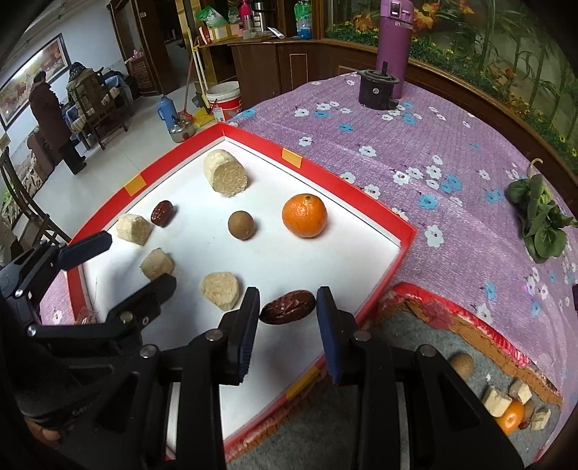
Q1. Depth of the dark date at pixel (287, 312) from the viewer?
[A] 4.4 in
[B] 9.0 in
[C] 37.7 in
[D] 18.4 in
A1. [A]

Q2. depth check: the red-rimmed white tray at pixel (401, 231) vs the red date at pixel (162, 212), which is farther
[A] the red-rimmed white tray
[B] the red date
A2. [B]

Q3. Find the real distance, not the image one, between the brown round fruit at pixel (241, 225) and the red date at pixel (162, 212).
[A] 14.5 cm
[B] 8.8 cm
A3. [B]

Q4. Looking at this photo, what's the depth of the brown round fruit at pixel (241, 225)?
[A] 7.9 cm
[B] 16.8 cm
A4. [B]

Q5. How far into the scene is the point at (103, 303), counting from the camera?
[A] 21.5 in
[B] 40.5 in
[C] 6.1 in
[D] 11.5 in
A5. [C]

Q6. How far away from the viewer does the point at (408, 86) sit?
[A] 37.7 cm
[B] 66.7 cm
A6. [A]

